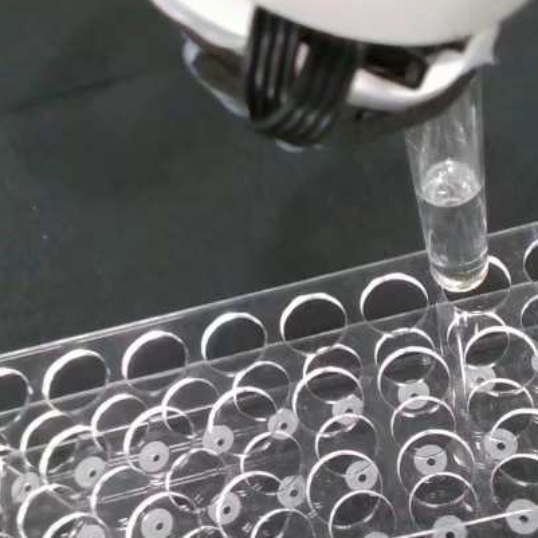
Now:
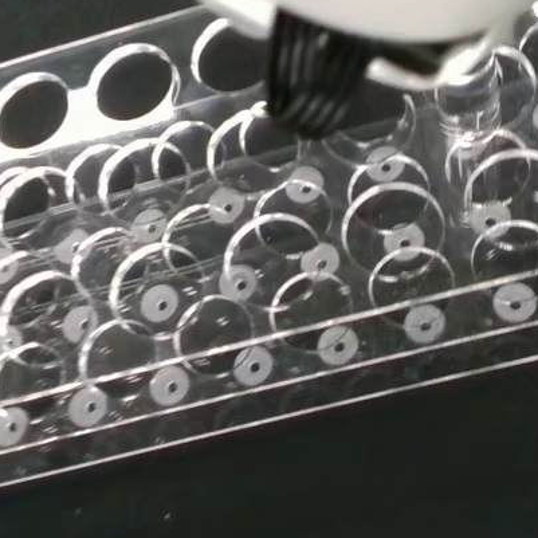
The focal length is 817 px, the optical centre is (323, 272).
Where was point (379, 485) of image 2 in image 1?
out of view
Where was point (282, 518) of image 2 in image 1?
out of view
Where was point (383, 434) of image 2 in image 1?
out of view
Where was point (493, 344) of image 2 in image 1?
out of view
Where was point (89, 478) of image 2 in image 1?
out of view
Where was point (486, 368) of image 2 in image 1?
out of view
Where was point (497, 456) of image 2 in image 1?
out of view
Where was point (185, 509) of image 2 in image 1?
out of view
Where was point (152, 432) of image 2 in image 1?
out of view
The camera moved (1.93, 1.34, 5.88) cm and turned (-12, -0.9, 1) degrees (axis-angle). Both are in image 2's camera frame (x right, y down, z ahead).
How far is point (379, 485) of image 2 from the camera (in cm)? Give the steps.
Match in image 1: out of view, so can't triangulate
Depth ≈ 21.0 cm
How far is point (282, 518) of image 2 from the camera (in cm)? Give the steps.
Match in image 1: out of view, so can't triangulate
Depth ≈ 21.2 cm
